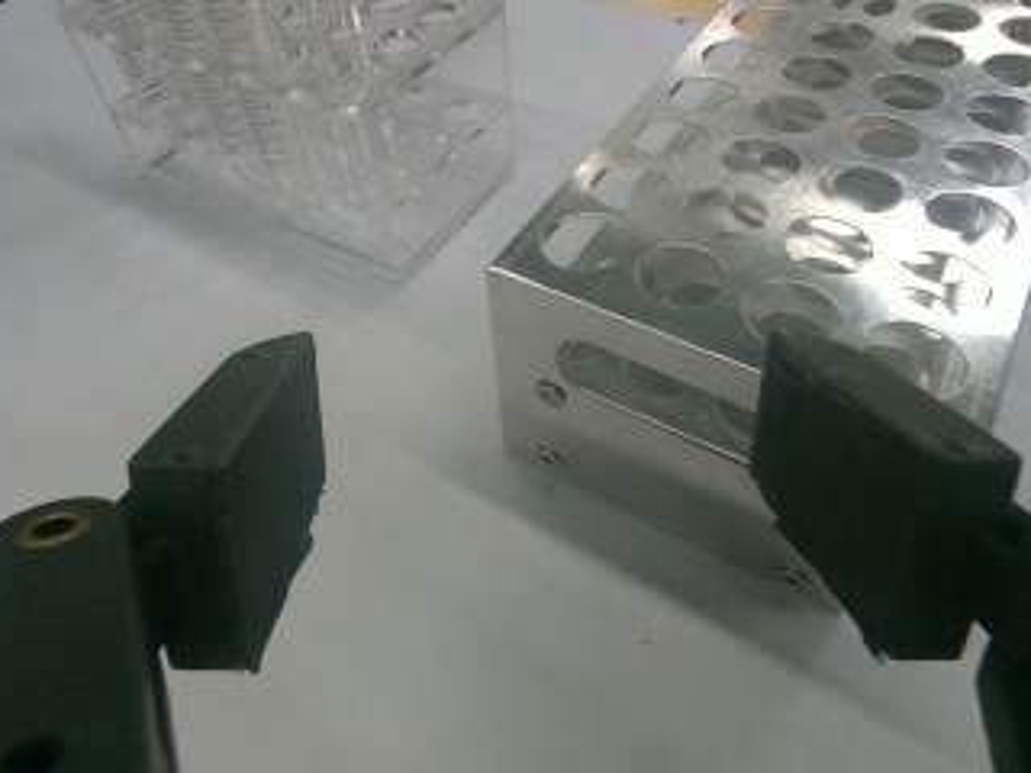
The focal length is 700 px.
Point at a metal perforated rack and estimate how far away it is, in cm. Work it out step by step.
Pixel: (813, 188)
Edges: (560, 190), (1020, 316)
Size in the image = sqrt((1020 - 560)^2 + (316 - 190)^2) = 477 px
Actual size: about 10.0 cm
Depth = focal length * actual size / size in the image = 700 * 10.0 / 477 = 14.7 cm
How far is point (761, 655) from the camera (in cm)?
17.0
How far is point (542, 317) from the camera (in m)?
0.157
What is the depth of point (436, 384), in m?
0.230
